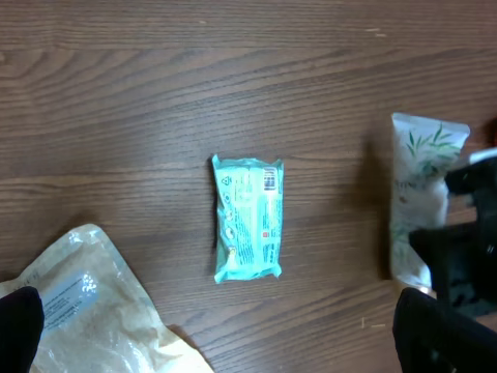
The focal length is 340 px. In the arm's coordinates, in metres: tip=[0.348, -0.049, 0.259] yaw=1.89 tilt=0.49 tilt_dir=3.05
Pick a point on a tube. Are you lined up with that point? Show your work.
Tube: at (418, 197)
Going straight down, the gripper lands at: (158, 216)
Error right in the image ≈ 0.257 m
Error up in the image ≈ 0.023 m
Image right, in the arm's axes = (cos(yaw), sin(yaw)) = (cos(1.89), sin(1.89)) = (-0.314, 0.949)
Image up, in the arm's axes = (-sin(yaw), cos(yaw)) = (-0.949, -0.314)
Move = error right · image right + error up · image up = 0.257 · (-0.314, 0.949) + 0.023 · (-0.949, -0.314) = (-0.103, 0.237) m
New position = tip + move = (0.348, -0.049) + (-0.103, 0.237) = (0.245, 0.188) m
Length of the move = √((-0.103)² + 0.237²) = 0.258 m
Lined up (within 0.02 m)? 0.258 ≥ 0.02, so no
